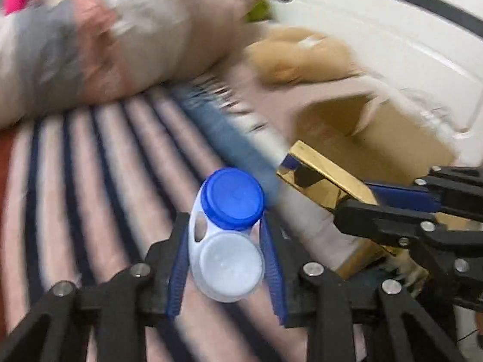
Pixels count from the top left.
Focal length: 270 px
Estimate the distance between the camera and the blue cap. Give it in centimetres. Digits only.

12.0

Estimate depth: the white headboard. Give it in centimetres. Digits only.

50.7

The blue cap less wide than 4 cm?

Yep

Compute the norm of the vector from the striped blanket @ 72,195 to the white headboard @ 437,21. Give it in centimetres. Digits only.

95.3

